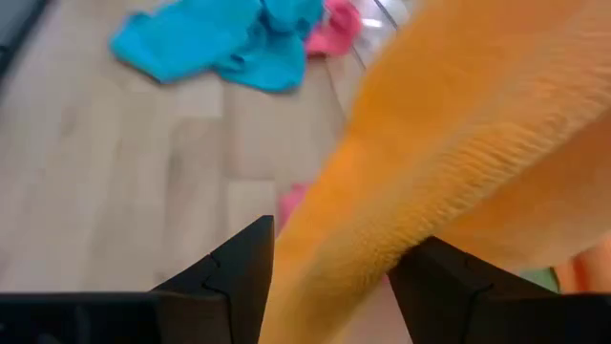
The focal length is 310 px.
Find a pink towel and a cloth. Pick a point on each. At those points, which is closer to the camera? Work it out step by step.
Pink towel: at (336, 32), depth ≈ 40.6 cm
Cloth: at (200, 36), depth ≈ 35.1 cm
Compare the depths: 35.1 < 40.6
Answer: cloth
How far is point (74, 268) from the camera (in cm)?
20.5
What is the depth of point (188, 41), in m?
0.35
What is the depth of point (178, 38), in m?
0.34
